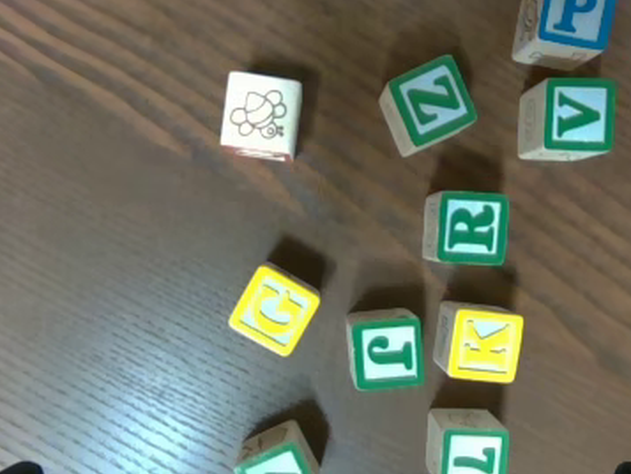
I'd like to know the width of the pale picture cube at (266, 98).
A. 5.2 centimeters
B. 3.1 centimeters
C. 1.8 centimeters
B.
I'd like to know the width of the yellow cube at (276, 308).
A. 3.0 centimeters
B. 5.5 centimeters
A.
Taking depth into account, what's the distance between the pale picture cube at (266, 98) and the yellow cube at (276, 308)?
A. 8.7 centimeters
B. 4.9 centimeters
A.
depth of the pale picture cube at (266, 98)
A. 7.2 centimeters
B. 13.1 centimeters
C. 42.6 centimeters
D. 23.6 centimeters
D.
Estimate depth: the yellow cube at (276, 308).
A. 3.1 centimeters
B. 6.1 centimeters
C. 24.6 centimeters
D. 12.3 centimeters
C.
